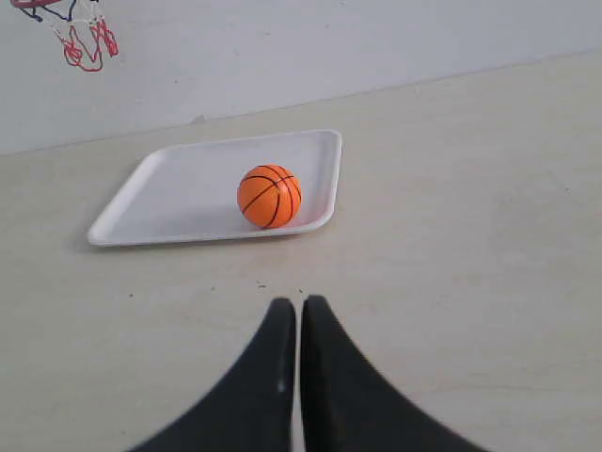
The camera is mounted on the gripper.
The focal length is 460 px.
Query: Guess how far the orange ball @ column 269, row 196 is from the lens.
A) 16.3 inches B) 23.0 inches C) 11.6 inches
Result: A
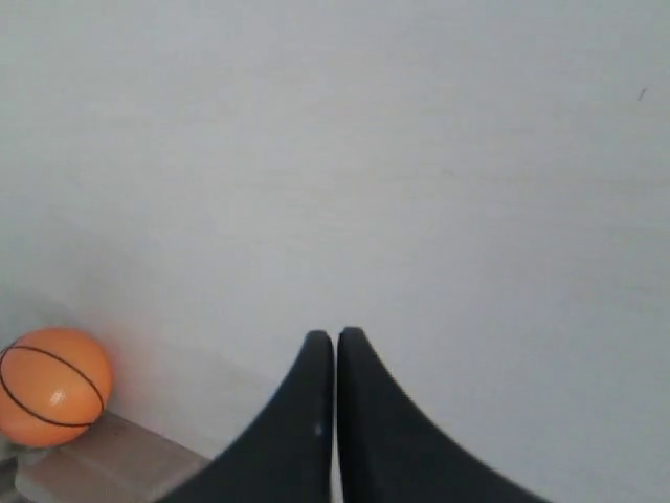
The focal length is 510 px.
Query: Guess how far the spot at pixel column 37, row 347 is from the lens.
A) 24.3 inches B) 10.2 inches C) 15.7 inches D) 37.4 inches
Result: B
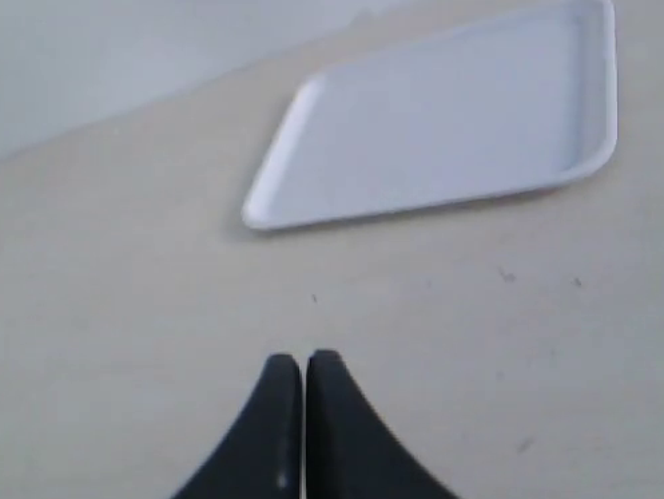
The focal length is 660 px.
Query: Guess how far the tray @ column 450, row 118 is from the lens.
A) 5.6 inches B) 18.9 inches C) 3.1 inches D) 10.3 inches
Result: B
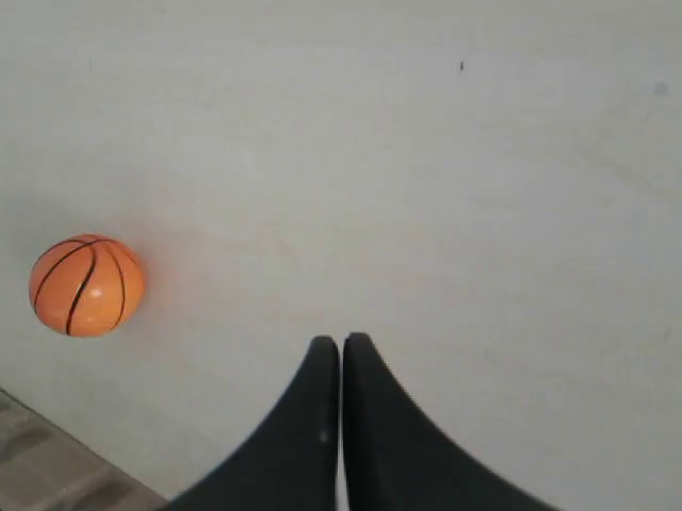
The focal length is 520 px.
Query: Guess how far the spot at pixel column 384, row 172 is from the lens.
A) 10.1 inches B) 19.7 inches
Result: A
